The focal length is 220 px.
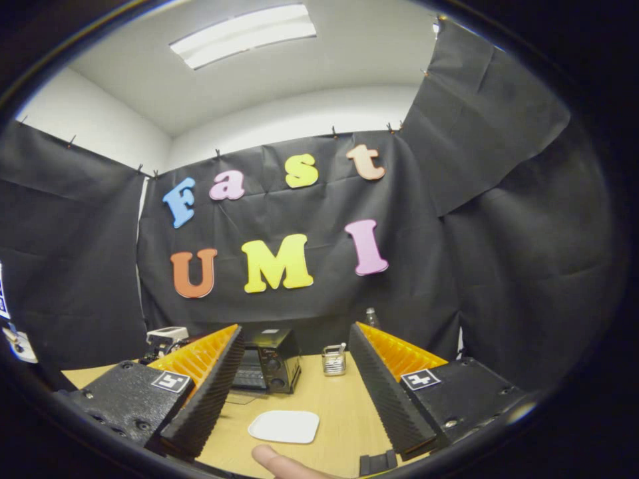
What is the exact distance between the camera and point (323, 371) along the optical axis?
61.0 cm

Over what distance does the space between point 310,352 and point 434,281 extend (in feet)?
2.375

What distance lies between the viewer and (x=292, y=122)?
1.898 meters

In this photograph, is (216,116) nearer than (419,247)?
No

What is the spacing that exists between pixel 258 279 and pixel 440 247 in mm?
960

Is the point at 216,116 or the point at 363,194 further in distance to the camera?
the point at 216,116

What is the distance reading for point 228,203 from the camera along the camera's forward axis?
1.207m

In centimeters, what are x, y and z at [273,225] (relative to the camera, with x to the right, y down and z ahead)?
(-25.2, -8.7, 116.5)

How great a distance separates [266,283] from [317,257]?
0.299 metres

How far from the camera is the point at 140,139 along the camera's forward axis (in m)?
1.567

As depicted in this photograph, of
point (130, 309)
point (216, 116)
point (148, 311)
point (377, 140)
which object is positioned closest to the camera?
point (130, 309)

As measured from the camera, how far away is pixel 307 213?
118.2cm

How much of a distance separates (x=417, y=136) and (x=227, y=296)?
60.19 inches

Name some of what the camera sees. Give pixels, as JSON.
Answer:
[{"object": "white ceiling", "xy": [372, 53]}]

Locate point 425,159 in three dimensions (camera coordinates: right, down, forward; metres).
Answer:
(0.633, -0.525, 1.067)

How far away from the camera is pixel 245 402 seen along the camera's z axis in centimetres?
39.0

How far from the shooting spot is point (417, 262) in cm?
99.1

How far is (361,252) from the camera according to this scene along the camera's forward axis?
40.99 inches
